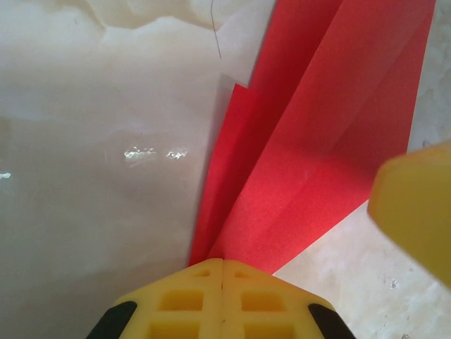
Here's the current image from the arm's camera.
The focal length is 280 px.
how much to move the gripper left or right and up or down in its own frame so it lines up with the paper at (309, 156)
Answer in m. The sideways and vertical offset from the gripper's axis to the paper at (309, 156) is 0.034 metres to the right and 0.030 metres up.
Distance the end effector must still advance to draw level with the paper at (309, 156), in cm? Approximately 3.1 centimetres.
